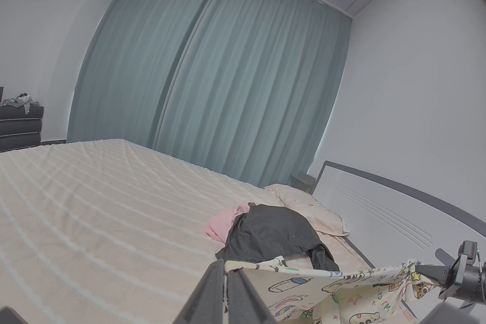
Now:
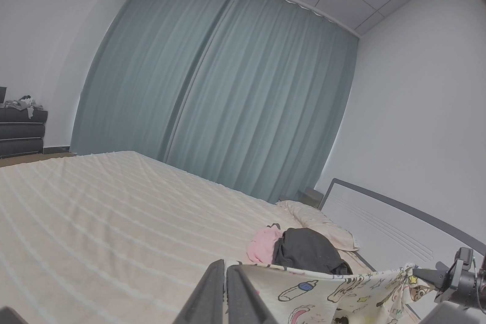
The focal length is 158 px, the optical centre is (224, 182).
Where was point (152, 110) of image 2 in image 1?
[141, 98]
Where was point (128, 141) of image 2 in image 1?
[119, 131]
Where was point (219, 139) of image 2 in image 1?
[206, 124]
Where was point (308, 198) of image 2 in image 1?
[300, 183]
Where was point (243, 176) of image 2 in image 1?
[231, 161]
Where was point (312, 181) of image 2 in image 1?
[305, 166]
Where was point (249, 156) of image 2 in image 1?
[237, 140]
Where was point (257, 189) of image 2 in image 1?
[246, 173]
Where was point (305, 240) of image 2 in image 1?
[274, 218]
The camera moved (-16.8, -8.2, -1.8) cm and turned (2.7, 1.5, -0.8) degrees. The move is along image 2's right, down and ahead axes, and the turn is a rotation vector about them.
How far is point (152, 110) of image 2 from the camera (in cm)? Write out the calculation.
In image 1: (141, 98)
Lens distortion: too large to triangulate
Estimated depth ≈ 155.8 cm
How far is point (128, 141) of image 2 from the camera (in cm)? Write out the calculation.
In image 1: (119, 131)
Lens distortion: too large to triangulate
Estimated depth ≈ 163.9 cm
